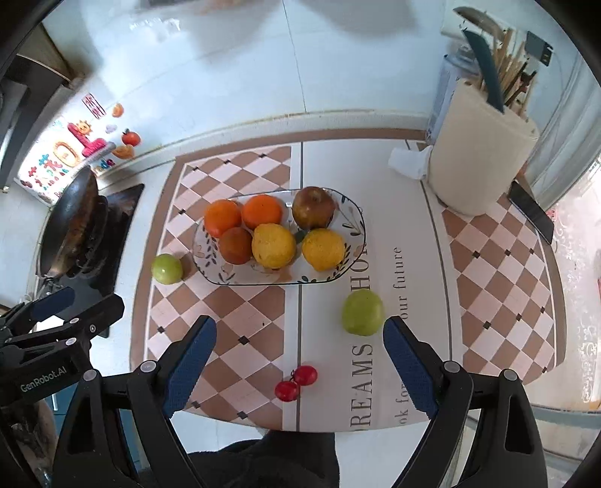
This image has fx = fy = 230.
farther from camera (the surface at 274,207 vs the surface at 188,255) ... The surface at 188,255.
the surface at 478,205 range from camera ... 12.0 inches.
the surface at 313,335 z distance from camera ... 12.3 inches.
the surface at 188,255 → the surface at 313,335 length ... 10.4 inches.
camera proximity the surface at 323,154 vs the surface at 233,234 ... The surface at 233,234.
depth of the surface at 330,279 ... 12.1 inches.
